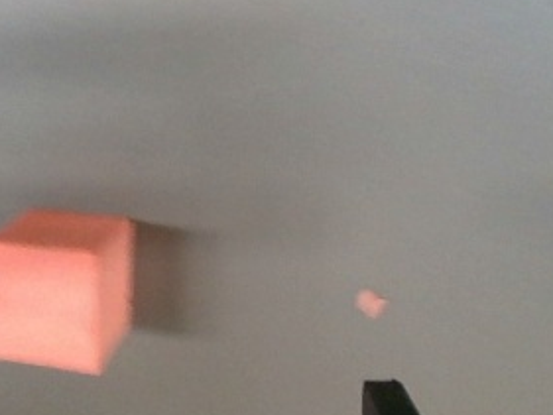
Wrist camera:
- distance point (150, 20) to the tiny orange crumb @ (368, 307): 0.190 m
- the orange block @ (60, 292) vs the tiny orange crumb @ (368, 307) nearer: The orange block
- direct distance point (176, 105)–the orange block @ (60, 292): 0.112 m
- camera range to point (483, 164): 0.390 m
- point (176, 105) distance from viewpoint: 0.396 m
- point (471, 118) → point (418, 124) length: 0.025 m
